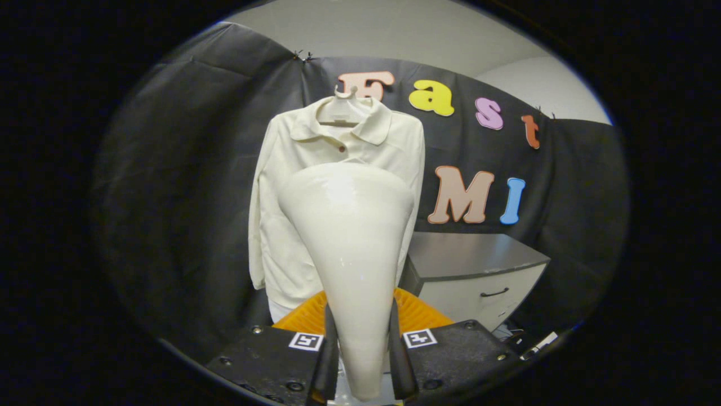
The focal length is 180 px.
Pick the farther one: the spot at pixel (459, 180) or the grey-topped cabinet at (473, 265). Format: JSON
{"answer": "spot at pixel (459, 180)"}

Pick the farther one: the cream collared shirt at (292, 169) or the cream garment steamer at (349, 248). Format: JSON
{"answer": "cream collared shirt"}

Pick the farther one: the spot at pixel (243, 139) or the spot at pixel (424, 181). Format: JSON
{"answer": "spot at pixel (424, 181)"}

